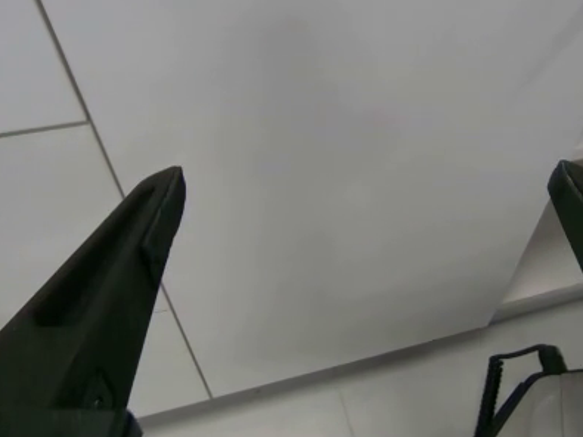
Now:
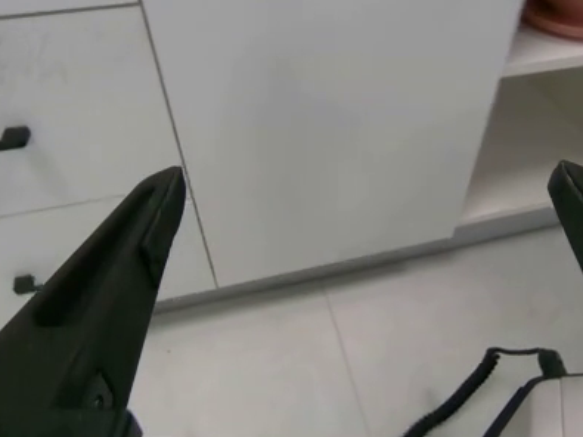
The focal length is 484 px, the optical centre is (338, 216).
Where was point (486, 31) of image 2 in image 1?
[556, 120]
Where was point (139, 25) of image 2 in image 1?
[90, 147]
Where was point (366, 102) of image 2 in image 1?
[399, 208]
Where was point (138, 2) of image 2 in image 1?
[85, 120]
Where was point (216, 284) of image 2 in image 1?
[209, 393]
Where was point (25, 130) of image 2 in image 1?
out of view
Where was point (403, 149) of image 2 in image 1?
[440, 250]
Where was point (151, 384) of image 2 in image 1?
out of view
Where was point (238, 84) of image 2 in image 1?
[233, 204]
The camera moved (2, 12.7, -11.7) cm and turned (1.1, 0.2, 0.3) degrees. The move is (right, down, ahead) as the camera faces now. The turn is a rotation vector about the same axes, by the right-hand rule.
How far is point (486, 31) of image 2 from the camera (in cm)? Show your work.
Match in image 1: (556, 120)
Lens distortion: small
Corrected for the turn = (556, 120) rotated by (-1.1, -0.2, -0.3) degrees = (553, 129)
Shift in y = 129 − 31 = 98 px
Pixels from centre = 129 − 216 = -87 px
Depth = (focal length × move down − pixels from centre × move ahead) / shift = (484 × 12.7 − (-87) × (-11.7)) / 98 = (6146.8 − 1017.9) / 98 = 5128.9 / 98 = 52.3 cm
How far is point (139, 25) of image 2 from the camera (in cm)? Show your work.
Match in image 1: (90, 147)
Lens distortion: small
Corrected for the turn = (90, 147) rotated by (-1.1, -0.2, -0.3) degrees = (88, 158)
Shift in y = 158 − 25 = 133 px
Pixels from centre = 158 − 216 = -58 px
Depth = (focal length × move down − pixels from centre × move ahead) / shift = (484 × 12.7 − (-58) × (-11.7)) / 133 = (6146.8 − 678.6) / 133 = 5468.2 / 133 = 41.1 cm
